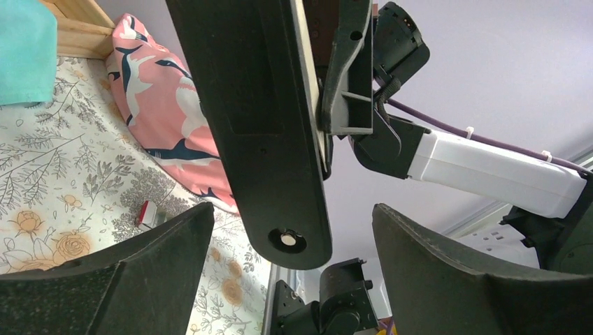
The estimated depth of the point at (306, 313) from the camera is 41.0 cm.
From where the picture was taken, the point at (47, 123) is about 32.0 cm away.
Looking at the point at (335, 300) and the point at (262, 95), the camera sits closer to the point at (262, 95).
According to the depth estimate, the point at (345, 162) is 67.1 cm from the camera.
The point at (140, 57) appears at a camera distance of 42.6 cm.
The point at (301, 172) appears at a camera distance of 11.3 cm.
